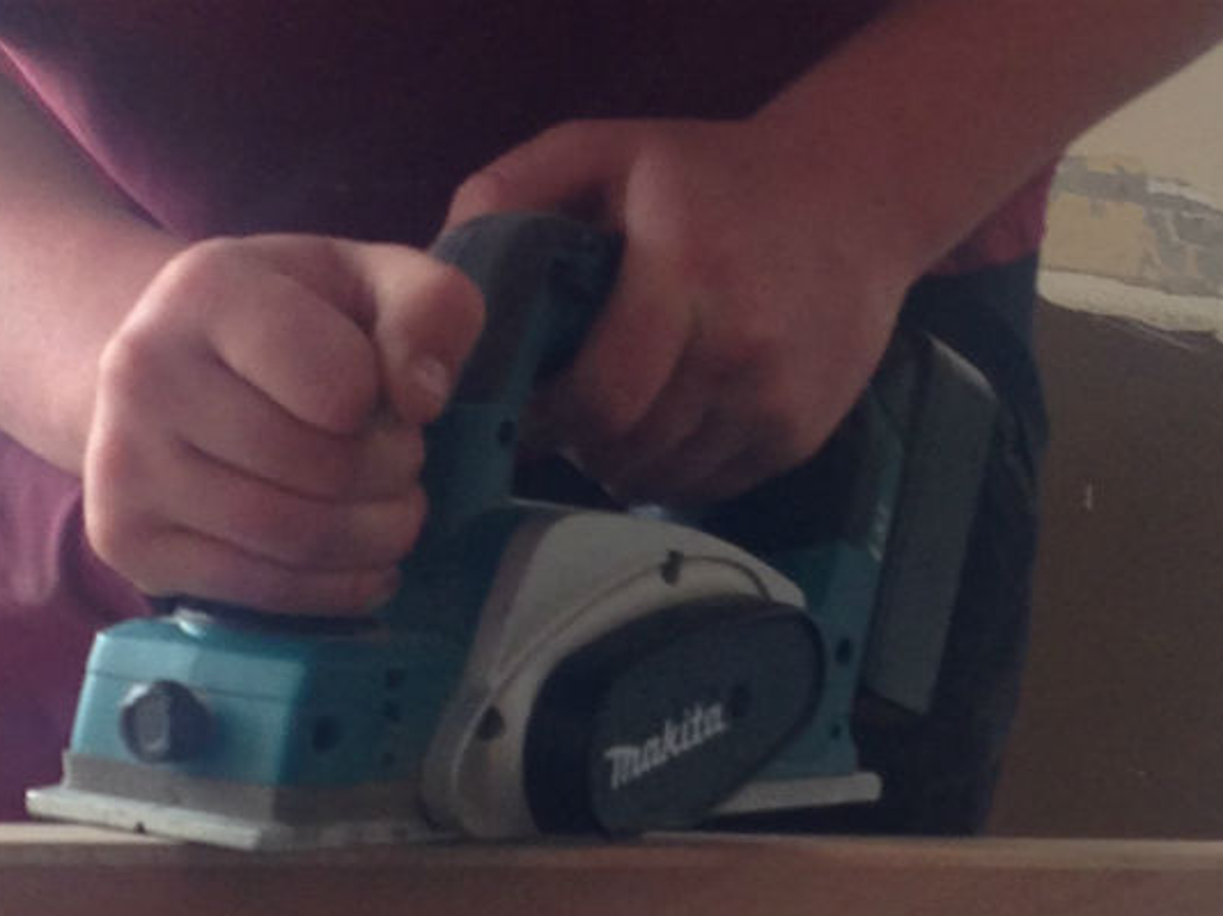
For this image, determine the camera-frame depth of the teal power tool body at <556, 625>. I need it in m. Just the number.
1.20
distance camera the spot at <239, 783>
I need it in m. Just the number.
1.13
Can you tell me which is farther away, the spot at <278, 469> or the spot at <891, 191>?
spot at <891, 191>
